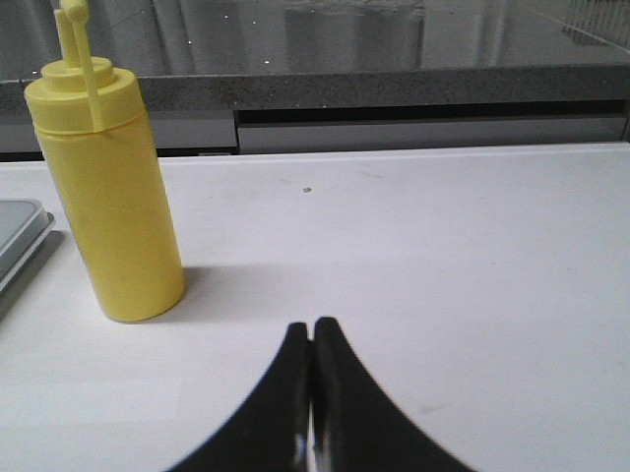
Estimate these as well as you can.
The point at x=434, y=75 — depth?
52.1 centimetres
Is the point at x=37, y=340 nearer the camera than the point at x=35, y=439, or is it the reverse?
the point at x=35, y=439
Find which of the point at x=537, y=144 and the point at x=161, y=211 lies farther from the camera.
the point at x=537, y=144
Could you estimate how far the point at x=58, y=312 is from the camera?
35.5 centimetres
